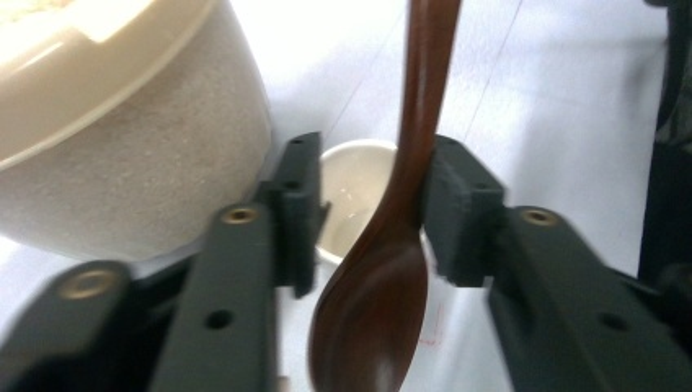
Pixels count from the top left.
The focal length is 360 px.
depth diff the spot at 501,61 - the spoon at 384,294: 169 mm
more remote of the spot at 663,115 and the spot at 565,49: The spot at 565,49
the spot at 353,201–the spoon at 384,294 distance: 106 mm
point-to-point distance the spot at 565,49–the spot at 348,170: 214 mm
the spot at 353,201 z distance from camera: 206 mm
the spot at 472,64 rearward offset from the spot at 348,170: 94 mm
